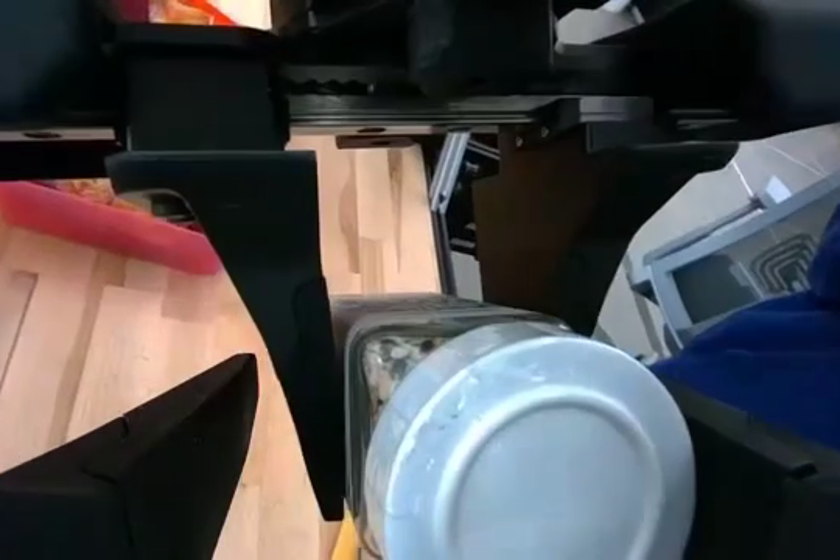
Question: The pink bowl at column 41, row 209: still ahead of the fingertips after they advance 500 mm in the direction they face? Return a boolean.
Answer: False

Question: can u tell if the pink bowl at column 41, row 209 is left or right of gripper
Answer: left

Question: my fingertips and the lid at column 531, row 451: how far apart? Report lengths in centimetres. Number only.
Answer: 5

